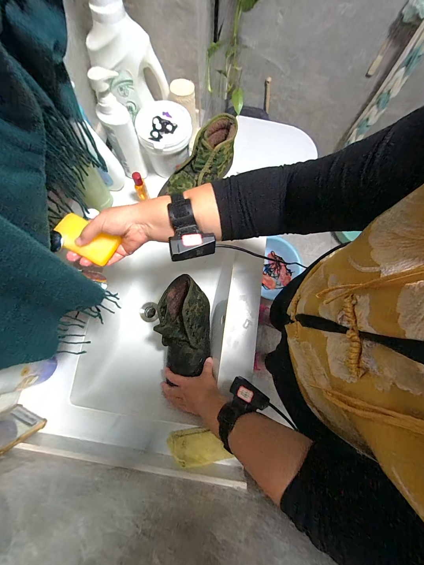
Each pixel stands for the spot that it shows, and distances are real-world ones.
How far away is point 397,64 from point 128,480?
1.771 metres

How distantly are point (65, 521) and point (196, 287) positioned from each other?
1.403 ft

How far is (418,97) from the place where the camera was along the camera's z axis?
1.228m

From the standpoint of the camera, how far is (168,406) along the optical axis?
50.9cm

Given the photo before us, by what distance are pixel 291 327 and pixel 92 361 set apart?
475 mm

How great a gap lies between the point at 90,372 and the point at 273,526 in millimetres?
454

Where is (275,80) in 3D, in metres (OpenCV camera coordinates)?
(0.349, -1.105, 1.227)

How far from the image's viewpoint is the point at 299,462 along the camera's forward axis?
0.300m

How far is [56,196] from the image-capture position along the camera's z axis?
1.241 ft

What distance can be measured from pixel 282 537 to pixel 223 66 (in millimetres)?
1039

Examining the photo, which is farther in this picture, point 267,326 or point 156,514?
point 267,326

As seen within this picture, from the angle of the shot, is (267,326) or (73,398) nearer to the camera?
(73,398)

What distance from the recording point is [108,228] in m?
0.346

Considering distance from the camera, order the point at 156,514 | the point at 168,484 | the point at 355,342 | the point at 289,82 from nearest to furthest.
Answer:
the point at 355,342, the point at 156,514, the point at 168,484, the point at 289,82

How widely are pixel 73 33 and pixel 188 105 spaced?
278 mm

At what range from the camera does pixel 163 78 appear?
52.2 cm

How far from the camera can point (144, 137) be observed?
0.513 m

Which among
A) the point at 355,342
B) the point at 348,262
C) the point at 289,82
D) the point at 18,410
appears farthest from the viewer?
the point at 289,82

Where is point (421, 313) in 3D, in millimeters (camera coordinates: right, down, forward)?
(155, 23, 166)

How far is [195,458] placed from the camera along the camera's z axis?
17.39 inches

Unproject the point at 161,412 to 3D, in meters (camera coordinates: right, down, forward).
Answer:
(-0.111, 0.287, 0.493)

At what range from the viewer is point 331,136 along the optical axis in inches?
58.05

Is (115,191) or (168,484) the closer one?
(168,484)
